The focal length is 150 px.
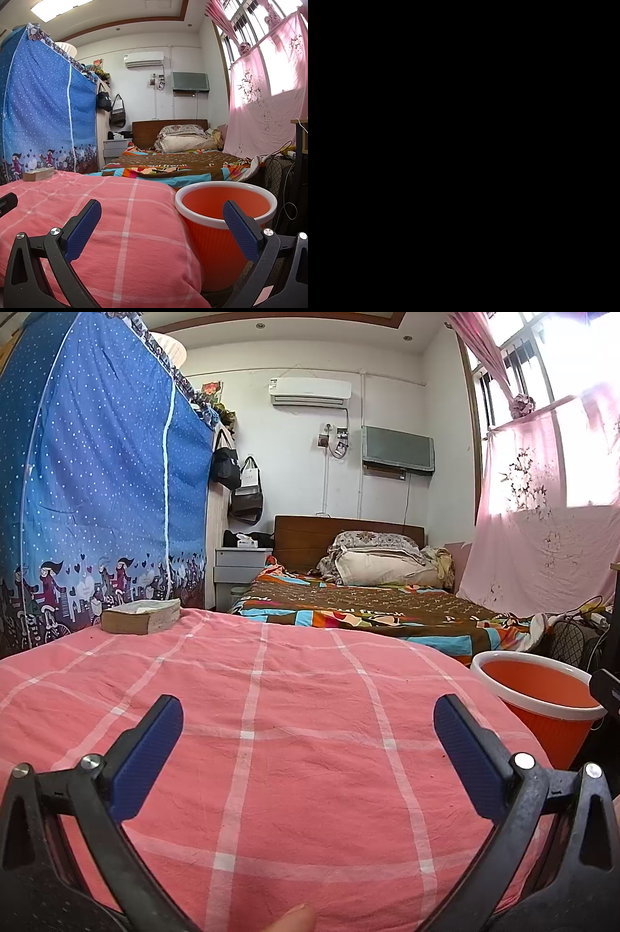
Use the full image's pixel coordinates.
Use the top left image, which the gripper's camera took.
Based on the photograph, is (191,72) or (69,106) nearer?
(69,106)

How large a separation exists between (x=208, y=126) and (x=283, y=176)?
2.24 meters

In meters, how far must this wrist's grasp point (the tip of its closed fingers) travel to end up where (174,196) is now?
0.28

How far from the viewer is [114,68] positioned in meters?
2.66

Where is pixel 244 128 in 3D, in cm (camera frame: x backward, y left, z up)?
(-140.2, -100.8, 30.1)

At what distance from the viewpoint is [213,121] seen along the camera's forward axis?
2472mm

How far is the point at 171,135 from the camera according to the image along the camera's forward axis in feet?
7.11

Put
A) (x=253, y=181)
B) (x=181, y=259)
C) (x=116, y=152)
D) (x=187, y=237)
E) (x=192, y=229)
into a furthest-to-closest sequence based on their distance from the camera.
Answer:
(x=116, y=152) > (x=253, y=181) > (x=192, y=229) > (x=187, y=237) > (x=181, y=259)

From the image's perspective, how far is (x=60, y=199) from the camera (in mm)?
266

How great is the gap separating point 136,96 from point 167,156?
158.3cm

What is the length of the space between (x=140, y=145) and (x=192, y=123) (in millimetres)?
1058

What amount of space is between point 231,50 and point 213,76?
2.246 feet

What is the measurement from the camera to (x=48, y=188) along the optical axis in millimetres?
334

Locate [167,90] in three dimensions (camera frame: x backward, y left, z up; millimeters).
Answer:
(-2666, -253, 1260)

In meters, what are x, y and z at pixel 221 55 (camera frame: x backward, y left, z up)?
(-1.689, -1.008, 1.523)

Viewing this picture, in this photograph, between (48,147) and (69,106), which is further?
(69,106)

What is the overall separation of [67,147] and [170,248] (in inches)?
53.23

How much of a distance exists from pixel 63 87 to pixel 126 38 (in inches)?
98.50

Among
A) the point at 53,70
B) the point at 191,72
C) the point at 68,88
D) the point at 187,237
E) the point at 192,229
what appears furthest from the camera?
the point at 191,72

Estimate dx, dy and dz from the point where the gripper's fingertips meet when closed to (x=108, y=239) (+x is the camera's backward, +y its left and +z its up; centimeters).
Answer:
(-5.3, 7.5, -8.6)

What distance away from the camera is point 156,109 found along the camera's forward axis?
2.73 meters

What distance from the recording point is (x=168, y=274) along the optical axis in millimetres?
139

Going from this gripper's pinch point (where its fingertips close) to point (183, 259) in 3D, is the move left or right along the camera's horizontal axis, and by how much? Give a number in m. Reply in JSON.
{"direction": "right", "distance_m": 0.036}

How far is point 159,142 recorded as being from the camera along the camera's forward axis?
228.4 cm

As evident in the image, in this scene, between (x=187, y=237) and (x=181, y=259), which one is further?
(x=187, y=237)

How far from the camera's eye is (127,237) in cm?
19.0

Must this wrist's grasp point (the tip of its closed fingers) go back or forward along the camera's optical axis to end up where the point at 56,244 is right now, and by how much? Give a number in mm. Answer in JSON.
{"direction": "back", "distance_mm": 75}
